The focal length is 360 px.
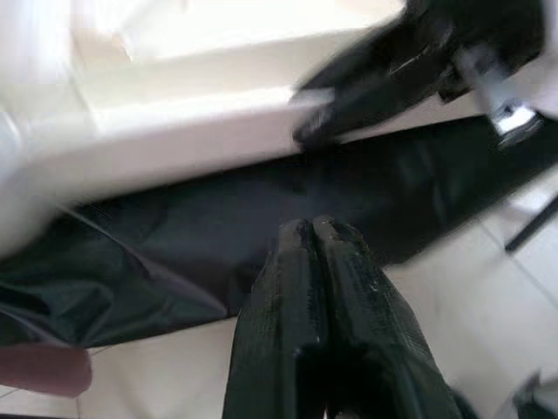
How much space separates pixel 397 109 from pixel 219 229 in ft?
0.394

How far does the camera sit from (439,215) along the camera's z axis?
24.4 cm

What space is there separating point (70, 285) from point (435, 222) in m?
0.234

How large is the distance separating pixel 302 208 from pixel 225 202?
0.049 metres

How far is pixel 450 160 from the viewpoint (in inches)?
9.68

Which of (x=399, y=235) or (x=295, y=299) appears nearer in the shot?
(x=295, y=299)

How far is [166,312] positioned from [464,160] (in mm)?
220

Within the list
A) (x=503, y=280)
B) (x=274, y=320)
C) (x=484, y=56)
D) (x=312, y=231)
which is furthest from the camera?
(x=503, y=280)

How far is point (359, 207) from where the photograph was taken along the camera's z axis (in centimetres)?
22.5

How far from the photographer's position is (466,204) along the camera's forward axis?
0.252 metres

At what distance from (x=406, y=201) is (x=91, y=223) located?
7.93 inches

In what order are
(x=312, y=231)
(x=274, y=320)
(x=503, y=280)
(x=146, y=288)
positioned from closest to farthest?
1. (x=274, y=320)
2. (x=312, y=231)
3. (x=146, y=288)
4. (x=503, y=280)

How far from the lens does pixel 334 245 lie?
74 mm

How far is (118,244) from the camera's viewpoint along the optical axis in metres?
0.213

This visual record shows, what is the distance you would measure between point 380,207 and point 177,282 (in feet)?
0.439

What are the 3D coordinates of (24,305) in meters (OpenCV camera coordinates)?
(-0.145, 0.054, 0.200)

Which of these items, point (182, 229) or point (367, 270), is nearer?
point (367, 270)

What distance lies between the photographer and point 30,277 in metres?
0.203

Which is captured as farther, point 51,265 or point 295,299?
point 51,265

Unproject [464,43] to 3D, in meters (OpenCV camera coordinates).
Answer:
(0.070, -0.064, 0.135)

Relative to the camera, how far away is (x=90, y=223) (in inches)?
8.67

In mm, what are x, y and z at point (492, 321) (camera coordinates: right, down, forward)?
(495, 264, 833)

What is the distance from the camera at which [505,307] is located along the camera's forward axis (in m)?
0.846
